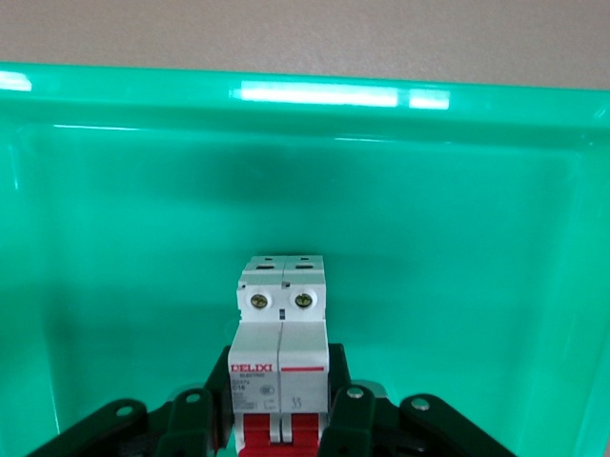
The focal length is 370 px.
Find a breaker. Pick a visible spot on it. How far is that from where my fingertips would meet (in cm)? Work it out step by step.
Where the fingertips would meet: pixel (282, 364), depth: about 16.4 cm
Breaker: pixel (278, 354), depth: about 13.6 cm
Ahead = object depth - fingertip depth = 13.6 - 16.4 = -2.8 cm
Right of the fingertips: about 0.0 cm
Down from the fingertips: about -1.4 cm
Distance = sqrt(ahead^2 + right^2 + down^2) = sqrt((-2.8)^2 + 0.0^2 + (-1.4)^2) = 3.1 cm
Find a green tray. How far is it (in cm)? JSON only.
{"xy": [452, 202], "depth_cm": 18.8}
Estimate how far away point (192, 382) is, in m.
0.22
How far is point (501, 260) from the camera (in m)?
0.20
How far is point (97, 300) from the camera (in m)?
0.21
